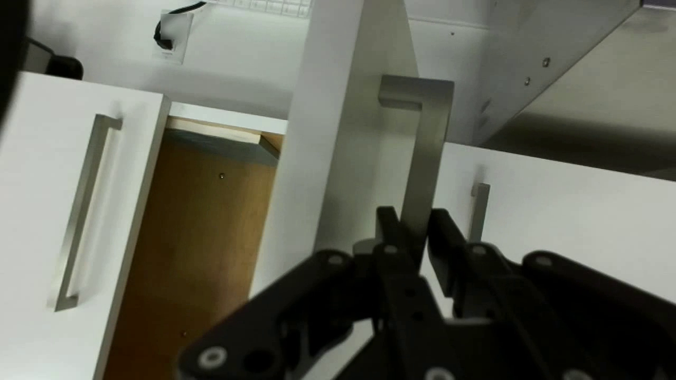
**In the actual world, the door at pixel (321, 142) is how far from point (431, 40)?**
0.741m

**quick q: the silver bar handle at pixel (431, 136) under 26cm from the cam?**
yes

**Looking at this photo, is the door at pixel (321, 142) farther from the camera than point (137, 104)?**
no

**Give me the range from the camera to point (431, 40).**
0.803m

